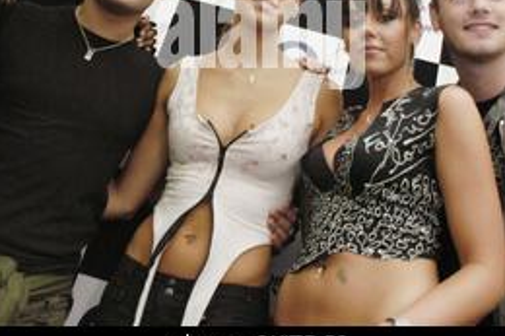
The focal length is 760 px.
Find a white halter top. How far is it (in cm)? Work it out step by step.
Pixel: (228, 179)
Opposite edges: (138, 323), (303, 72)
Size in the image = √((303 - 138)² + (323 - 72)²) = 300 px
Physical size ≈ 63.9 cm
Distance = focal length · physical size / size in the image = 760 · 63.9 / 300 = 161.9 cm
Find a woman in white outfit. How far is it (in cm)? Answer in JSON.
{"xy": [220, 162], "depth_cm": 160.9}
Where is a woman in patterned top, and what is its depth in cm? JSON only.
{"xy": [397, 189], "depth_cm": 147.4}
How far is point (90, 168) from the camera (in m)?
1.63
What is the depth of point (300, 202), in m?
1.67
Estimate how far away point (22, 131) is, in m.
1.61
